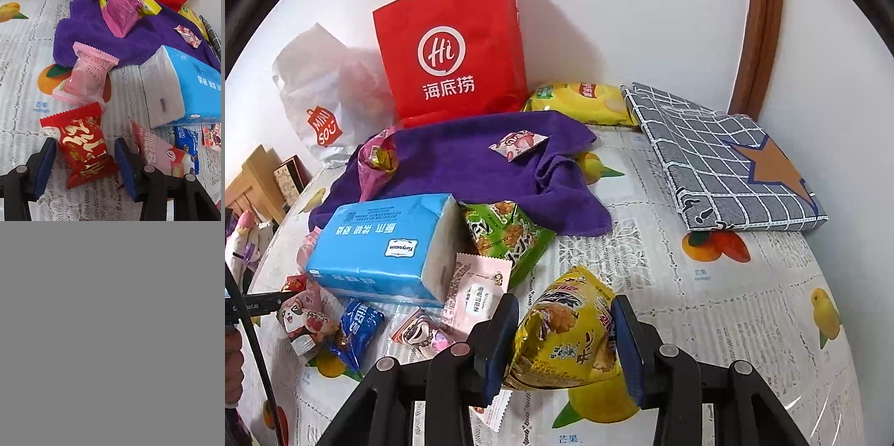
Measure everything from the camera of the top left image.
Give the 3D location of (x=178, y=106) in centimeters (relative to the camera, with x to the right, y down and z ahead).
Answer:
(6.7, -0.4, 13.2)

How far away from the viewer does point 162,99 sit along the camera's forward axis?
0.508 ft

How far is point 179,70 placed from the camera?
13.7 cm

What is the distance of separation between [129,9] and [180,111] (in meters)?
0.163

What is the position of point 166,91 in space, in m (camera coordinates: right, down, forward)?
(0.061, -0.019, 0.149)

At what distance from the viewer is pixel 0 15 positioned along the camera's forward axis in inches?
5.64

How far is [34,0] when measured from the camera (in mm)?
179

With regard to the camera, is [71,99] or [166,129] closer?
[71,99]

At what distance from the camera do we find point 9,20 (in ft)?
0.480

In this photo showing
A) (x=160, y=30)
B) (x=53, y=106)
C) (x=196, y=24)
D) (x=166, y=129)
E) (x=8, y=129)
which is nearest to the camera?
(x=8, y=129)

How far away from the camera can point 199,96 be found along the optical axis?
13.7cm

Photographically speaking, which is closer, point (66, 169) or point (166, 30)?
point (66, 169)

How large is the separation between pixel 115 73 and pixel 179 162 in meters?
0.124

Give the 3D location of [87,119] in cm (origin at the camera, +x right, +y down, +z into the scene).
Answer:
(-1.9, 0.8, 11.9)

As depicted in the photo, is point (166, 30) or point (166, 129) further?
point (166, 30)

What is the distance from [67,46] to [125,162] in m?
0.126

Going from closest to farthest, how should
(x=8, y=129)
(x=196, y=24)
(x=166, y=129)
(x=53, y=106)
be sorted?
(x=8, y=129)
(x=53, y=106)
(x=166, y=129)
(x=196, y=24)

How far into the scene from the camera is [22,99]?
0.124 metres

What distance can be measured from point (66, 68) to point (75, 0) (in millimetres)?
113

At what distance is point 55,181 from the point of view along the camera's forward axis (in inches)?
4.29

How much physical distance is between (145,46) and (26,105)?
0.150 metres

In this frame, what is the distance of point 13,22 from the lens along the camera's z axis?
0.485 ft

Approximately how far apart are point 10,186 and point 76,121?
0.074 metres
